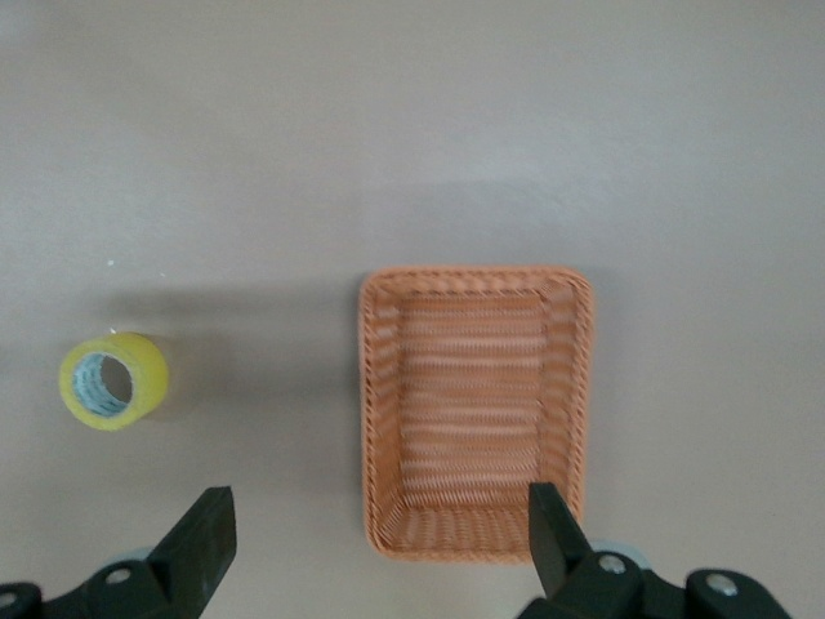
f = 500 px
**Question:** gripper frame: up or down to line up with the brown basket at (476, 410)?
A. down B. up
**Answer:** A. down

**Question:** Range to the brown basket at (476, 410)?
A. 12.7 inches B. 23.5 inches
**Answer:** B. 23.5 inches

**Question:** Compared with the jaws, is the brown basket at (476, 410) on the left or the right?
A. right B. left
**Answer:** A. right

